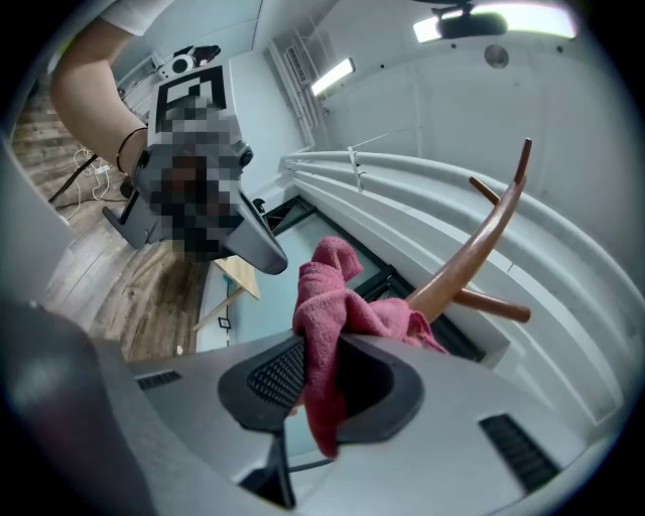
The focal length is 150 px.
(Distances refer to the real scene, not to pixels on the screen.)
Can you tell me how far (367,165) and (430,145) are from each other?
113.7 centimetres

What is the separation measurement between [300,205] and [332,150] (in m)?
1.57

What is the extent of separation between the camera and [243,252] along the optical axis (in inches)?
4.75

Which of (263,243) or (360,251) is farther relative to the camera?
(360,251)

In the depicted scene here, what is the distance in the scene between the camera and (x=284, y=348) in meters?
0.07

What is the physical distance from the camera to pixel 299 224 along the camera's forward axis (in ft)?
7.17

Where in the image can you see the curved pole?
[475,251]

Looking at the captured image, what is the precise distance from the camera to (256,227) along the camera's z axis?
11.8cm

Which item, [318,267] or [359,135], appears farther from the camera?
[359,135]

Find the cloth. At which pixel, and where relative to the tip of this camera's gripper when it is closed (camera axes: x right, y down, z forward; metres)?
[327,323], offset (0.010, -0.011, -0.015)

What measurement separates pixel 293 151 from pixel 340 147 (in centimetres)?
100.6

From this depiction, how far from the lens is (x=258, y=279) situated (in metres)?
1.73

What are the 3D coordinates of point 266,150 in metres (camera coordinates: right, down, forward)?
(-1.155, -2.210, 2.650)

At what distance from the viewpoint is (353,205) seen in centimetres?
156.2

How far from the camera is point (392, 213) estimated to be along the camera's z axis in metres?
1.11

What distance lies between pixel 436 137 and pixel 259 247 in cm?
214.9

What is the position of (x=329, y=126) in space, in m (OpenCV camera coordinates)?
(0.138, -2.723, 2.569)

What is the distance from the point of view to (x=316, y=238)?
1864mm

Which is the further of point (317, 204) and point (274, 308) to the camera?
point (317, 204)
